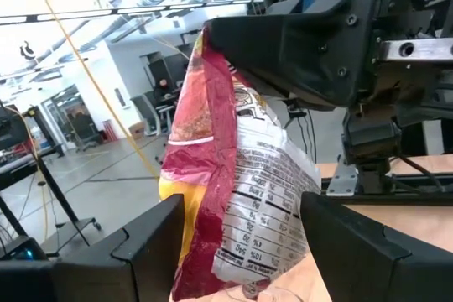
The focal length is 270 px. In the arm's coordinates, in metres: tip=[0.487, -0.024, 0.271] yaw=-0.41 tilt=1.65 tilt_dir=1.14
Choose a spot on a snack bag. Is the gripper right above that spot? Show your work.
Snack bag: at (231, 184)
Spot straight below the gripper: (241, 201)
Error right in the picture ≈ -0.002 m
Error up in the picture ≈ -0.004 m
Picture right, in the arm's axes = (cos(yaw), sin(yaw)) = (cos(-0.41), sin(-0.41)) = (0.917, -0.399)
Picture up, in the arm's axes = (-sin(yaw), cos(yaw)) = (0.399, 0.917)
Move = error right × picture right + error up × picture up = -0.002 × (0.917, -0.399) + (-0.004) × (0.399, 0.917) = (-0.003, -0.003) m
Target = tip + move = (0.487, -0.024) + (-0.003, -0.003) = (0.484, -0.027) m
Length of the move = √((-0.003)² + (-0.003)²) = 0.004 m
Lined up (within 0.02 m)? 0.004 < 0.02, so yes
